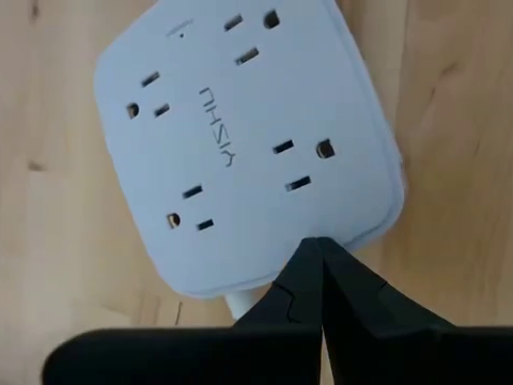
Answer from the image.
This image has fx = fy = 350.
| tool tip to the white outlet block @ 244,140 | 2 in |
